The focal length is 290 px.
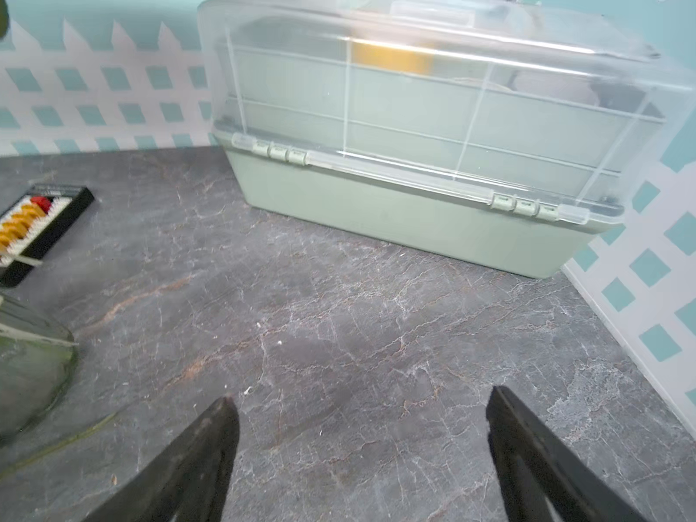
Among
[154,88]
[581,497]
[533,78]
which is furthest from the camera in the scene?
[154,88]

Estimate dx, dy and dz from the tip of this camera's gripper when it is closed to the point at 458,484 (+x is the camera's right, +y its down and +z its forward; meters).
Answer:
(0.082, 0.113, 0.131)

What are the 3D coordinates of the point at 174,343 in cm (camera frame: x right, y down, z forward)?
(-16.8, 7.5, 29.1)

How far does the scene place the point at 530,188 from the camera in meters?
0.268

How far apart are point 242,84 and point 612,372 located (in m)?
0.452

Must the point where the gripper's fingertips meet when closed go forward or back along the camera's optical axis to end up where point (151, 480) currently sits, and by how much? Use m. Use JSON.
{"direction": "back", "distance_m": 0.031}

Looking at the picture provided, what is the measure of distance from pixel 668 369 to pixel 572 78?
31.1 centimetres

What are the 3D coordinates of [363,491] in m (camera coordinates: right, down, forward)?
(0.012, 0.161, 0.223)

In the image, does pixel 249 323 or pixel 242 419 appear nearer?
pixel 242 419

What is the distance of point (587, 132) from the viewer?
0.229 metres

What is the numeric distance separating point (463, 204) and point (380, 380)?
0.179 metres

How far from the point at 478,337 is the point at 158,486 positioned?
29.9cm

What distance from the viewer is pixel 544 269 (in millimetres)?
326

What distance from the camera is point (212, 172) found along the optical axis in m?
0.466

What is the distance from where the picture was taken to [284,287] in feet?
1.102

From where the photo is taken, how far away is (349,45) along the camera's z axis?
240 millimetres

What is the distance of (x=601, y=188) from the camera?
25.1 centimetres

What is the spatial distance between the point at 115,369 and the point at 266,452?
158 mm

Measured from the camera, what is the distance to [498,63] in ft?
0.720

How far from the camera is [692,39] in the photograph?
0.248 meters

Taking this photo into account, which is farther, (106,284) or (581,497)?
(106,284)

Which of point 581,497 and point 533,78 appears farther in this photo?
point 533,78

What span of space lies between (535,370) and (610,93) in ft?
0.755

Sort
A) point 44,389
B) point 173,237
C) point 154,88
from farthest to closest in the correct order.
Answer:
point 154,88
point 173,237
point 44,389

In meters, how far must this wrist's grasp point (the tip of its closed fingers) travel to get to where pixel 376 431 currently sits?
0.176

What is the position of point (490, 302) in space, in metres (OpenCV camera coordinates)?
(0.164, 0.044, 0.330)

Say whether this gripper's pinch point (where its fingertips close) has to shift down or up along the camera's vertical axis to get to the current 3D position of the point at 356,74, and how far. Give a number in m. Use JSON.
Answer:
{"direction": "up", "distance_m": 0.200}
